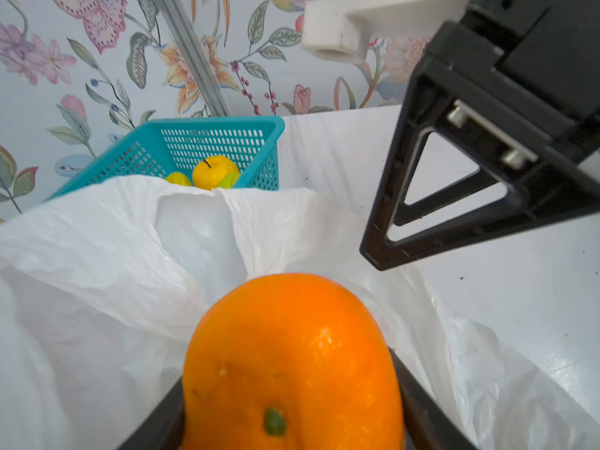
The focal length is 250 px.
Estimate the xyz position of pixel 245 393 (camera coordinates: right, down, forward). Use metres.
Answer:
(-0.014, 0.039, 0.064)

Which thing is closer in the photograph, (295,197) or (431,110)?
(431,110)

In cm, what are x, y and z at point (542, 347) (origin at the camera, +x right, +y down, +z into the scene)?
(20.6, 9.7, 21.9)

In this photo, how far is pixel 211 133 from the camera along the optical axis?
1.441ft

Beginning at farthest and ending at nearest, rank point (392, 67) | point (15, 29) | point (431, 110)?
point (392, 67)
point (15, 29)
point (431, 110)

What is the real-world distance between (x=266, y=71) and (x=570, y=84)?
64.6 centimetres

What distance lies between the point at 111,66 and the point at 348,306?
0.637m

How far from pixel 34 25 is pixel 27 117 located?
0.435ft

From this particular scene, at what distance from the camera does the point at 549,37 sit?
6.8cm

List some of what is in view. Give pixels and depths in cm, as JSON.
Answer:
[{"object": "plastic bag", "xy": [57, 273], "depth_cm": 11.9}]

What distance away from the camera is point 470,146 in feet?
0.278

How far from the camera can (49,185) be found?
0.413 m

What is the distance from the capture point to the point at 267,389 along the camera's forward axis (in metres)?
0.063

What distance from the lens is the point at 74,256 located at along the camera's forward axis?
126 mm

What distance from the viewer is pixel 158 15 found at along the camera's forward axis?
21.46 inches

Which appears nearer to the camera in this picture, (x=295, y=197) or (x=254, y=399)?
(x=254, y=399)

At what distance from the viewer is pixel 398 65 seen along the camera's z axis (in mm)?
517

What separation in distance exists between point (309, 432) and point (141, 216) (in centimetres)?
14.7
